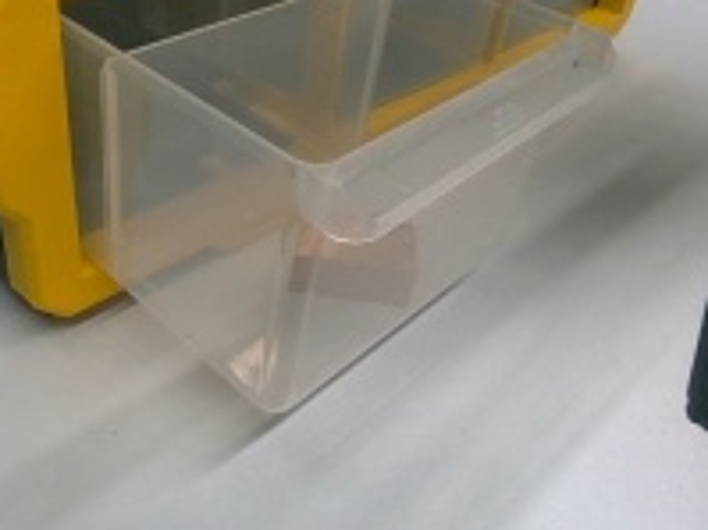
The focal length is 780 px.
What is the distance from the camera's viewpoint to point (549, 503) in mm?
226

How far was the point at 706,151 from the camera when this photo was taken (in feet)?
1.31

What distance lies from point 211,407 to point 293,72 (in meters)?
0.11

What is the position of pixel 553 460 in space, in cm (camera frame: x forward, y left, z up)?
(23.8, -5.6, -5.6)

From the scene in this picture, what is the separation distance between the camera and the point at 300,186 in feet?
0.49

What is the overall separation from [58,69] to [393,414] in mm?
140

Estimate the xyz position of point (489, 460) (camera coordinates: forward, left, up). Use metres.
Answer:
(0.234, -0.038, -0.056)

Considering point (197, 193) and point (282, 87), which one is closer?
point (197, 193)

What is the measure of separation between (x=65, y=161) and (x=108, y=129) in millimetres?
24

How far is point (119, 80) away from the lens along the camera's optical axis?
0.18 metres

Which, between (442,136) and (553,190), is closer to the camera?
(442,136)

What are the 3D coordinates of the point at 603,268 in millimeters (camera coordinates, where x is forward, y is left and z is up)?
(314, -94, -1)

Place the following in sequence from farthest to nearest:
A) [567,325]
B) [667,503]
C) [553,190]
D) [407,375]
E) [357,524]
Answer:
[553,190]
[567,325]
[407,375]
[667,503]
[357,524]

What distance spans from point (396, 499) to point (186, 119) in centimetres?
11.9

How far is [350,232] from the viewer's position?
151 millimetres

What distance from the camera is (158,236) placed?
0.20 meters

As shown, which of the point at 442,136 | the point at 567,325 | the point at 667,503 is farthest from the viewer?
the point at 567,325

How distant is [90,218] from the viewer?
0.713 ft

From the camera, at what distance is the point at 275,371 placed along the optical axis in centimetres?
19.6

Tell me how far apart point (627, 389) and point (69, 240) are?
7.20 inches

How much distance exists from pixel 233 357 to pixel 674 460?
0.14 m

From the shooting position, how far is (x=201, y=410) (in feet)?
0.76

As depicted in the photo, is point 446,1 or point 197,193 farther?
point 446,1
